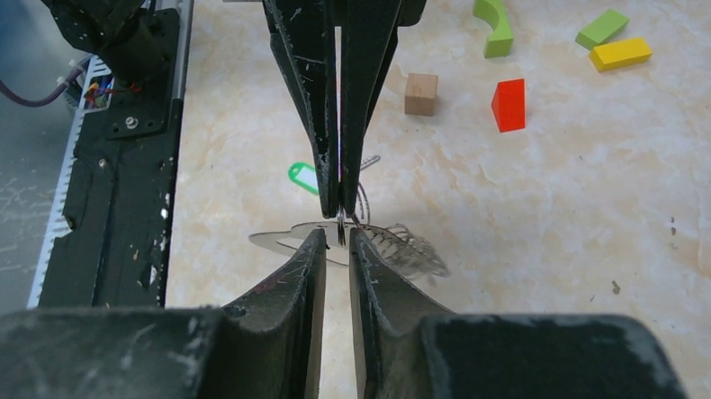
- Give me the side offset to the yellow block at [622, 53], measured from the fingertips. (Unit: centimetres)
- right by 28.4 cm
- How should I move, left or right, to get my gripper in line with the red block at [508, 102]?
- right
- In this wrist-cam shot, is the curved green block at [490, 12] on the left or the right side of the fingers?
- right
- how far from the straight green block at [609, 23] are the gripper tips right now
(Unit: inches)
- 16.9 in
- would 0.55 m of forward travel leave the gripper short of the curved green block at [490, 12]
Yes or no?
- no
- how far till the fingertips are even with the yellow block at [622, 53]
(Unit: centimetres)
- 27.5 cm
